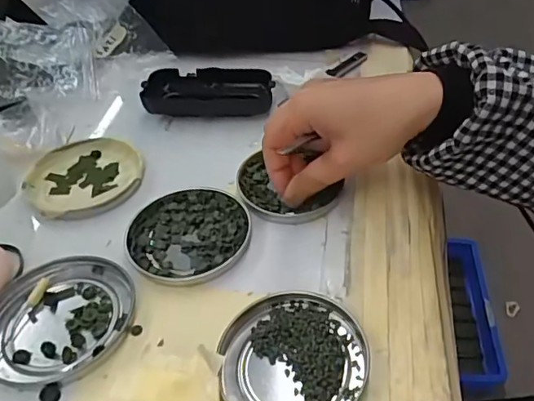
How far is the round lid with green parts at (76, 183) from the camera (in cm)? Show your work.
Edge pixels: (26, 198), (143, 159)
Actual span ~ 9.2 cm
Span in pixels = sqrt((143 - 26)**2 + (198 - 159)**2) = 123 px
Focal length ~ 500 px
Depth = focal length * actual span / span in pixels = 500 * 9.2 / 123 = 37.4 cm
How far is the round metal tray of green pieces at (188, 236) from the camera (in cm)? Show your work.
Edge pixels: (125, 236), (250, 236)
Actual span ~ 8.4 cm
Span in pixels = 250 - 125 = 125 px
Depth = focal length * actual span / span in pixels = 500 * 8.4 / 125 = 33.6 cm
